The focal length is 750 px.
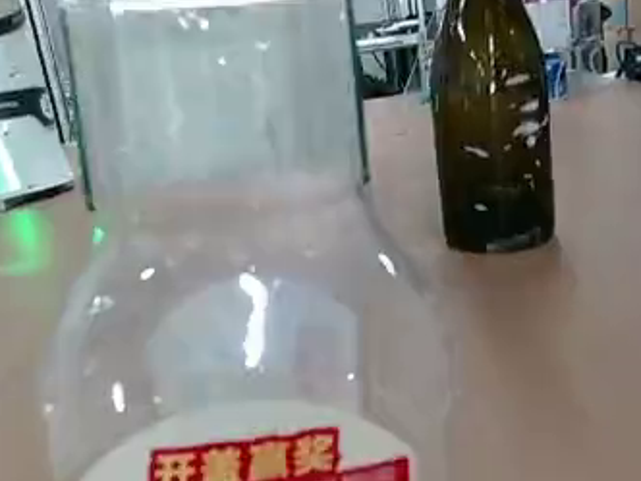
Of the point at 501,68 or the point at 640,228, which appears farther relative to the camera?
the point at 640,228

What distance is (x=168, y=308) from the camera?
0.100m

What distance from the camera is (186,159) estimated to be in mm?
103

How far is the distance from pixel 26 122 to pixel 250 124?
1.038 meters

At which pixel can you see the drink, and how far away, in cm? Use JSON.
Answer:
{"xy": [238, 321], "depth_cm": 9.9}

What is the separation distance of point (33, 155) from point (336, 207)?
1.034m

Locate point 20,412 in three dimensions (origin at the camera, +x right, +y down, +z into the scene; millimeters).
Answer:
(-164, 94, 406)

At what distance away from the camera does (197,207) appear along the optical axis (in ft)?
0.340

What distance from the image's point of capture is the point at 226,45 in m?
0.101

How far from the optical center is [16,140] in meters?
1.038

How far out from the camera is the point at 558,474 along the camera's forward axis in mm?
284

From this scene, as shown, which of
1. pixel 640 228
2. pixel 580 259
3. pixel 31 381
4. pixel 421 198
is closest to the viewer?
pixel 31 381

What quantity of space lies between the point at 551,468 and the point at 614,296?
0.185 m

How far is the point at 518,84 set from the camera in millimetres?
527

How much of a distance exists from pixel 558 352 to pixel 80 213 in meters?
0.697

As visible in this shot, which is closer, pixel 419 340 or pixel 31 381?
pixel 419 340

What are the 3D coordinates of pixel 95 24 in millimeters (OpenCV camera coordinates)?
(-30, -29, 101)

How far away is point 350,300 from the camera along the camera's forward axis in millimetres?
104
